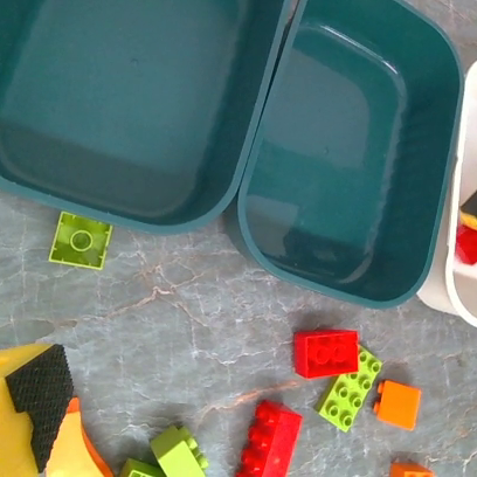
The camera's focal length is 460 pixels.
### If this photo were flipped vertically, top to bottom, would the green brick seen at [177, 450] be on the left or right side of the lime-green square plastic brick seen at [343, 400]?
Left

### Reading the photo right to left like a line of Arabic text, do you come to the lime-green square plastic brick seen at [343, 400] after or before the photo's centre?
Before

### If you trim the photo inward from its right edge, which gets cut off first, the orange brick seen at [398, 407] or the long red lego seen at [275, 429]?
The orange brick

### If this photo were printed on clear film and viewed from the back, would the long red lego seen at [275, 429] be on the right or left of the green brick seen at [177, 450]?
Left

